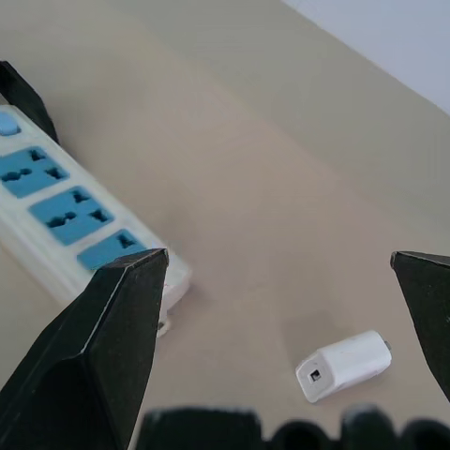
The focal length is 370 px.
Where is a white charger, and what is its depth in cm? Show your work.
Position in the image: (353, 360)
Opposite edges: (334, 343), (352, 384)
Apparent size = sqrt((352 - 334)^2 + (384 - 343)^2) = 45 px
True size ≈ 2.8 cm
Depth = focal length * true size / apparent size = 370 * 2.8 / 45 = 23.0 cm
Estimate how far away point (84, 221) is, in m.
0.22
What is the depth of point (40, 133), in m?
0.25
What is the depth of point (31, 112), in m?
0.27
